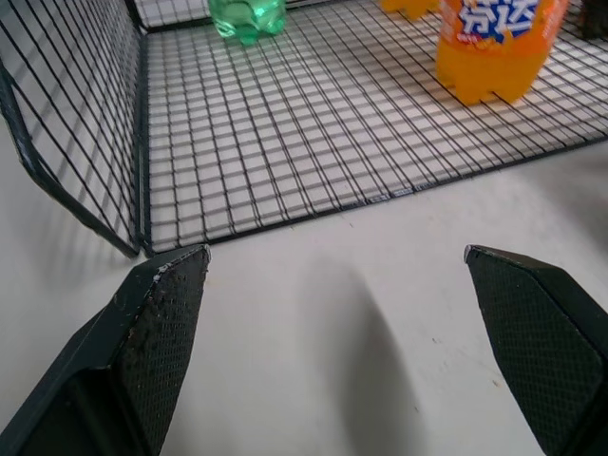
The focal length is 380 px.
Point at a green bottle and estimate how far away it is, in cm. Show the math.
Position in the image: (245, 19)
Endpoints: (214, 22), (284, 22)
Apparent size = 284 - 214 = 70 px
Actual size ≈ 5.6 cm
Depth = focal length × actual size / apparent size = 380 × 5.6 / 70 = 30.4 cm
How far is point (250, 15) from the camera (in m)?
0.284
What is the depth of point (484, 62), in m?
0.204
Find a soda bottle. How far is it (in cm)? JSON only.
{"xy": [495, 42], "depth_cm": 19.4}
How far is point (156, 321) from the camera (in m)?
0.069
